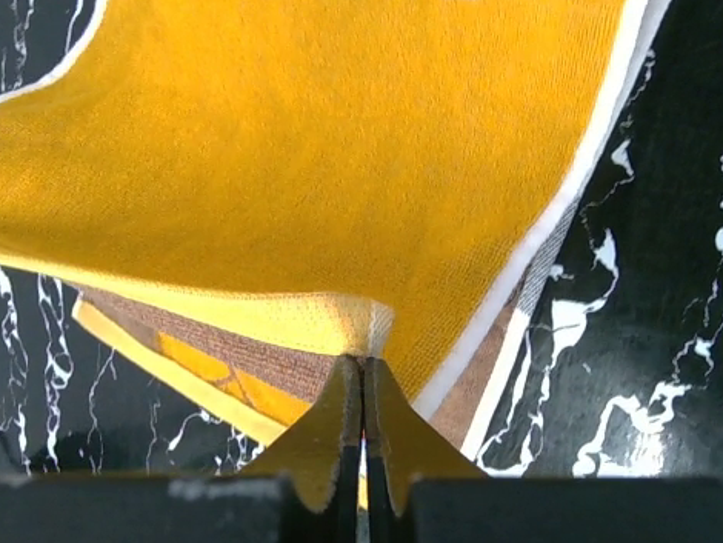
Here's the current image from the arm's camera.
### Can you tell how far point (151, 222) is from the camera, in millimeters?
254 mm

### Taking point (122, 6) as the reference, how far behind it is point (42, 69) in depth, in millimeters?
49 mm

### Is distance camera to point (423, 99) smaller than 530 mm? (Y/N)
Y

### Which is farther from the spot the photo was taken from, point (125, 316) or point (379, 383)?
point (125, 316)

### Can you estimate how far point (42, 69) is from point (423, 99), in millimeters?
251 mm

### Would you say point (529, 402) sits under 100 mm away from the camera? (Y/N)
N

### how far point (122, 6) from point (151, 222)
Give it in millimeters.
128 mm

